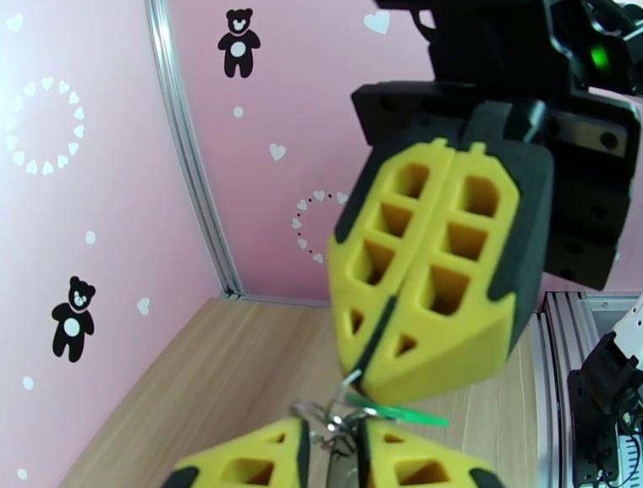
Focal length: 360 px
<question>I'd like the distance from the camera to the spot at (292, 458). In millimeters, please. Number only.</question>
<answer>66</answer>
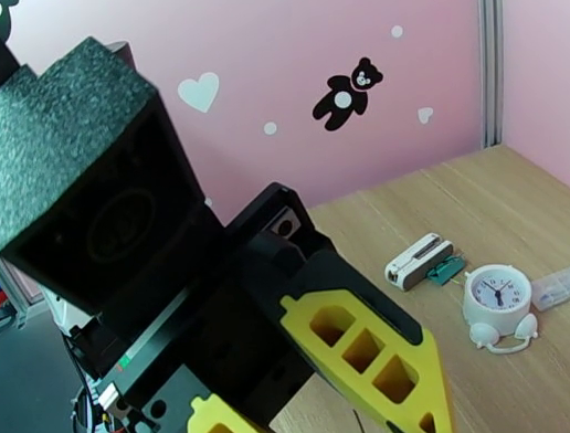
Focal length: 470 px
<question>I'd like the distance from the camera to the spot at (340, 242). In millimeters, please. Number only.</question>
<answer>722</answer>
